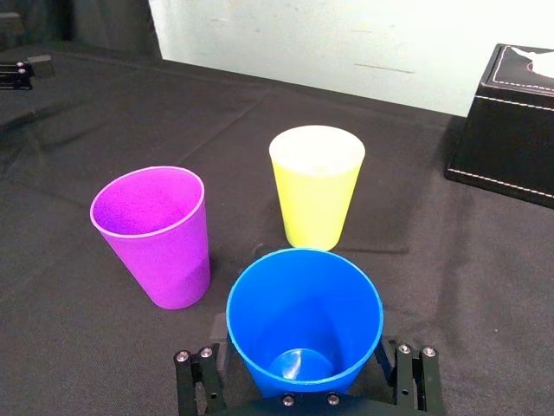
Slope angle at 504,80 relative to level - 2 degrees
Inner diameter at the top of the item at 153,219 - 60 mm
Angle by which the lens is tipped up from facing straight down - 49 degrees
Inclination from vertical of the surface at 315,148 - 14 degrees
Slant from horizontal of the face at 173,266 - 82 degrees
